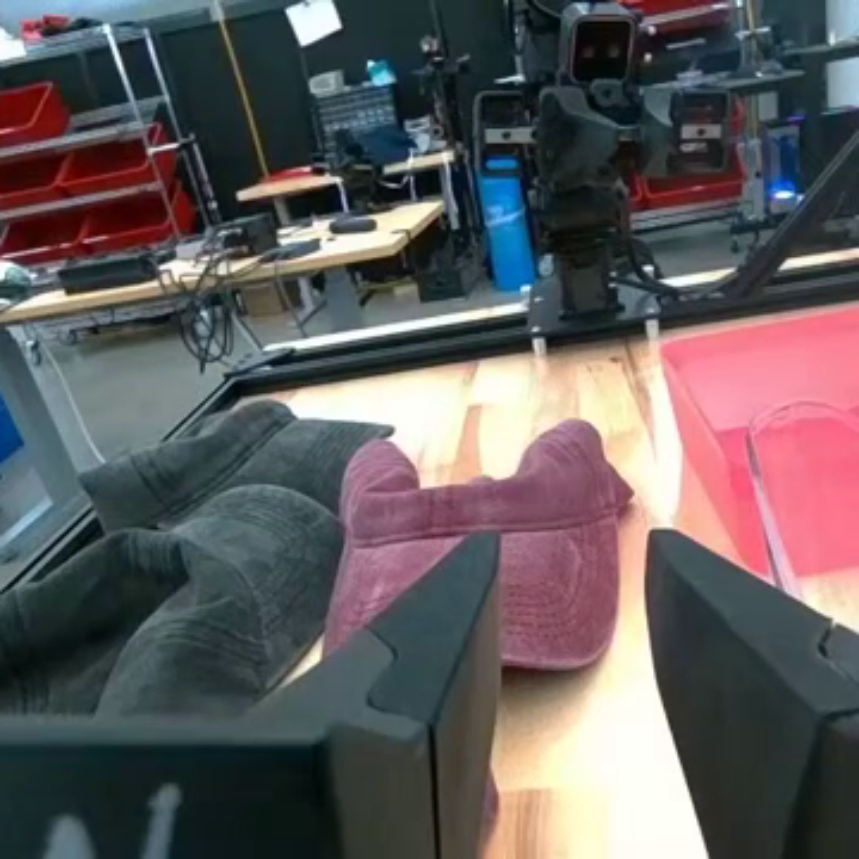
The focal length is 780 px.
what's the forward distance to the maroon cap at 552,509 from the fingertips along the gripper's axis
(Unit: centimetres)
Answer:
about 22.7 centimetres
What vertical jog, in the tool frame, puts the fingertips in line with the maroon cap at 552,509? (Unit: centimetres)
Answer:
down: 9.7 centimetres
